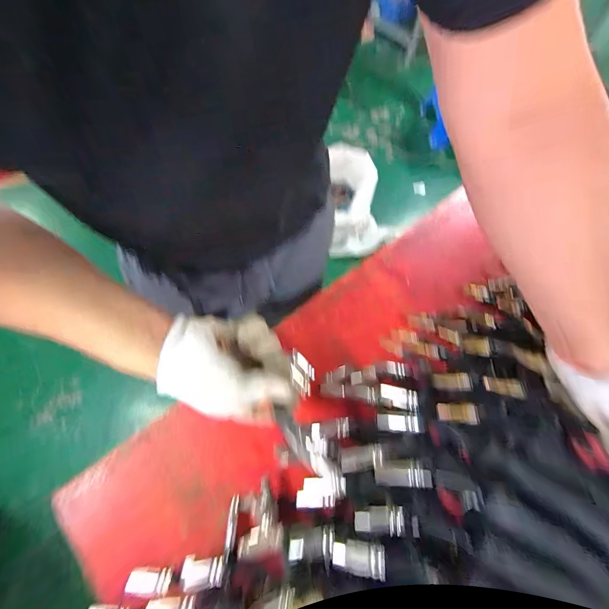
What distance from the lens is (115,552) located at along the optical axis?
40.2cm

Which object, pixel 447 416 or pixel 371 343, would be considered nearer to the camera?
pixel 447 416

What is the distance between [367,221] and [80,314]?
55.21 inches

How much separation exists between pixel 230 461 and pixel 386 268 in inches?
17.90

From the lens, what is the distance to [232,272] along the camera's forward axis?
46.6 centimetres

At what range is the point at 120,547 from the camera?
40.5 centimetres

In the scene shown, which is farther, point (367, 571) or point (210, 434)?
point (210, 434)

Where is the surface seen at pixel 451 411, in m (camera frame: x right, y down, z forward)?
(0.185, 0.135, 0.379)

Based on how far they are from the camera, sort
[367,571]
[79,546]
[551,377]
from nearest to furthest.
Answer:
[367,571], [551,377], [79,546]

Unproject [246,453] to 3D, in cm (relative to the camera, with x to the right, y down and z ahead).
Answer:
(-8.7, 22.2, 45.0)

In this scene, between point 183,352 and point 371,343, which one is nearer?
point 183,352

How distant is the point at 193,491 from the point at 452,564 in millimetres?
342

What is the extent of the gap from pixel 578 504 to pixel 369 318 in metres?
0.358

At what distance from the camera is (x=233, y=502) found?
0.427 m

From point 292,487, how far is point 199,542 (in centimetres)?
14.4

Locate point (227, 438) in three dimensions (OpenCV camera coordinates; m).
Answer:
(-0.118, 0.205, 0.461)

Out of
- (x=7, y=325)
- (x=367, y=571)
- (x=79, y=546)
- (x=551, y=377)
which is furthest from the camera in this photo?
(x=79, y=546)

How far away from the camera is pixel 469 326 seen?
21.22 inches

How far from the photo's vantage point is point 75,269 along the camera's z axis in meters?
0.293

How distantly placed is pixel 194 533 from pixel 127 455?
149 millimetres

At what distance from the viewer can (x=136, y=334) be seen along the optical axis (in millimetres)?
285

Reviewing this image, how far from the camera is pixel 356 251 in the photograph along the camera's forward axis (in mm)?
1509

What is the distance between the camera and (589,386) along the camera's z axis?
30.5 cm
